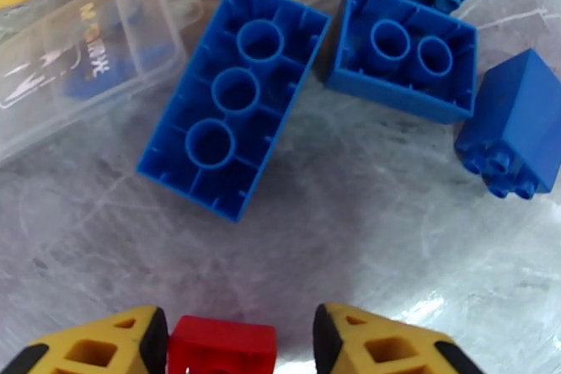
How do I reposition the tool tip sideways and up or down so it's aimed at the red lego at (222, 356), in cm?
Left 0.8cm / down 0.4cm

